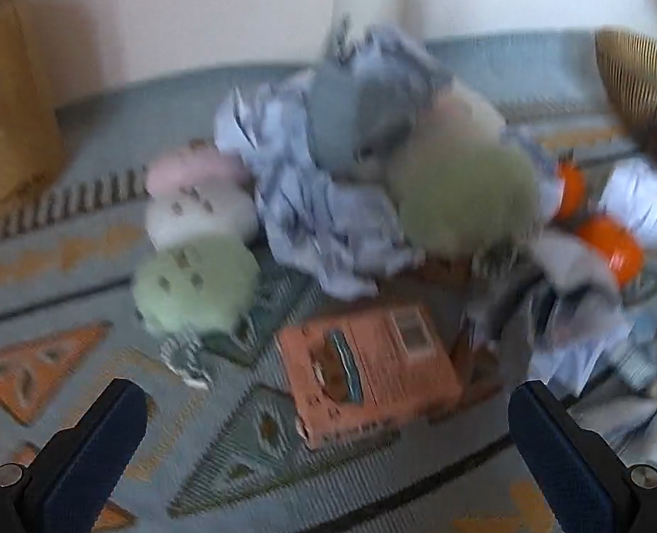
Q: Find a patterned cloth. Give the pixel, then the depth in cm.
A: column 257, row 527, 12.4 centimeters
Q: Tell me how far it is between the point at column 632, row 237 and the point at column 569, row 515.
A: Looks like 17.2 centimeters.
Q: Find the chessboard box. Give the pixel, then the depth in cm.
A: The camera can't see the chessboard box from here.
